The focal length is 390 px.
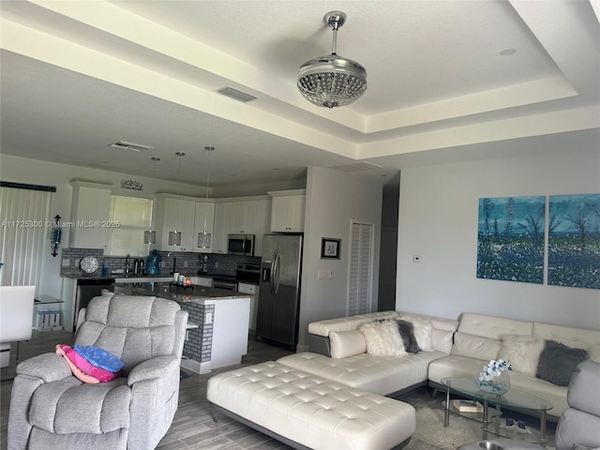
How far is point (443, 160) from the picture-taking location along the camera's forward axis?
514 cm

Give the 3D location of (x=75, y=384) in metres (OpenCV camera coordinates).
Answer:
(-1.52, 1.08, 2.65)

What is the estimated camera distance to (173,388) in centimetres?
293

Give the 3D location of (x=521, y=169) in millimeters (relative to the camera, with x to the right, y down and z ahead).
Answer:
(2658, -669, 4688)

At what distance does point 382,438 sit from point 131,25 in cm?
325

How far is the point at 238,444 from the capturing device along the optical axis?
2955 millimetres

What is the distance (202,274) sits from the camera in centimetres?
796

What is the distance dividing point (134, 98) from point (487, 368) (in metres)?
3.74

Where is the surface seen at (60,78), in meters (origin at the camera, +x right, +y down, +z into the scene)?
(-1.83, -1.12, 2.99)

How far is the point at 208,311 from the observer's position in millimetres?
4574

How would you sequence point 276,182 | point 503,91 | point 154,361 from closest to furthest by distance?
point 154,361 → point 503,91 → point 276,182

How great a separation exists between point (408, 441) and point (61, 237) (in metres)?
6.32

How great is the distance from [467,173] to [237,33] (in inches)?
139

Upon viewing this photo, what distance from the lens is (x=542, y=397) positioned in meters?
3.42

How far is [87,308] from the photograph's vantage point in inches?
132

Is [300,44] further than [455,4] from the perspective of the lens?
Yes

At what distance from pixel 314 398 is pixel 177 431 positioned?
3.83ft

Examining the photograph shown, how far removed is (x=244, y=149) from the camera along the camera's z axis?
4992 mm

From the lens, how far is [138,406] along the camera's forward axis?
243 centimetres

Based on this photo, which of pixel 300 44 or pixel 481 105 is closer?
pixel 300 44

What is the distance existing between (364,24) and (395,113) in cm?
185

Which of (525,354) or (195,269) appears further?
(195,269)

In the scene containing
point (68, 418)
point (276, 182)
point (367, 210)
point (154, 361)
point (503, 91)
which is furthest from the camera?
point (276, 182)
